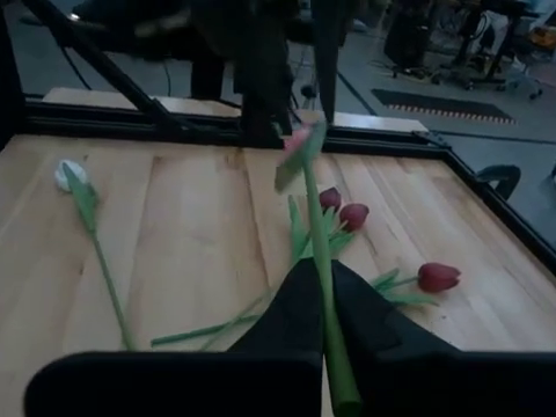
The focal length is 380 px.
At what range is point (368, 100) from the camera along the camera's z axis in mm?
3247

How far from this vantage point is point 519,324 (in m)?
0.40

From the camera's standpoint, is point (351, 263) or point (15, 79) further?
point (15, 79)

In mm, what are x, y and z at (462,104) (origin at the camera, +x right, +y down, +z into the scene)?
(1769, -992, 3547)

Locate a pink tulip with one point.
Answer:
[300, 138]

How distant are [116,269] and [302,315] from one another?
35.0 cm

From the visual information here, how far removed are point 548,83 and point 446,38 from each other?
1.34 meters

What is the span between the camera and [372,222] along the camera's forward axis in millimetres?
510

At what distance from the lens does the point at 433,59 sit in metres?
4.35

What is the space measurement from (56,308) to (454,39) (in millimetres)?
5017

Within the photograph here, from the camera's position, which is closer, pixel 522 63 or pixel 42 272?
pixel 42 272

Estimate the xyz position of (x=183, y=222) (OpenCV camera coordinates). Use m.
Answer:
(-0.112, 0.017, 0.448)

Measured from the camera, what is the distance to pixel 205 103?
711mm

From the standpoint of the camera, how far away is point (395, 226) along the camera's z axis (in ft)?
1.68

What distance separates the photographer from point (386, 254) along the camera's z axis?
46.3 cm

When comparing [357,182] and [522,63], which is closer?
[357,182]

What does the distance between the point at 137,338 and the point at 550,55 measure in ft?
17.44

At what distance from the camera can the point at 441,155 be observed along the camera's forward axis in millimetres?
696
